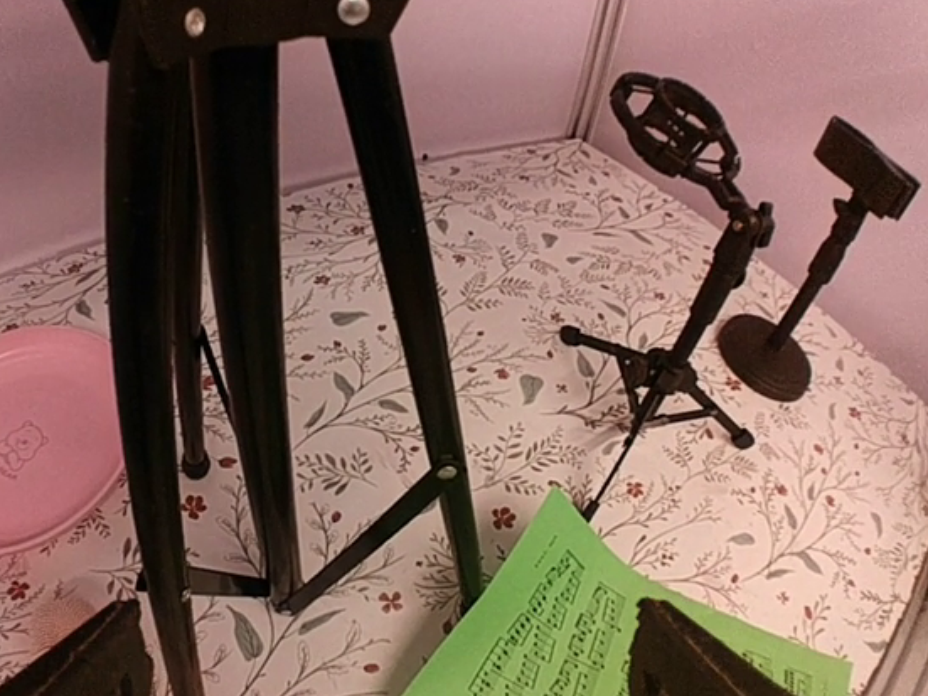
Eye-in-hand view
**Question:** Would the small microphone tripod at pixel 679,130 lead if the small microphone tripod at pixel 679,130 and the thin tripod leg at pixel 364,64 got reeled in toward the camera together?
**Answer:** no

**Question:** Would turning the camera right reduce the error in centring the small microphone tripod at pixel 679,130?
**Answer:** yes

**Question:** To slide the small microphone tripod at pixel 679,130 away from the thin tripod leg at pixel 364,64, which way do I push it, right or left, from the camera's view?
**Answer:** right

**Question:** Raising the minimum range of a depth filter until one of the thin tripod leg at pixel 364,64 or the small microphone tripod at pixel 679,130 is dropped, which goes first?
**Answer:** the thin tripod leg

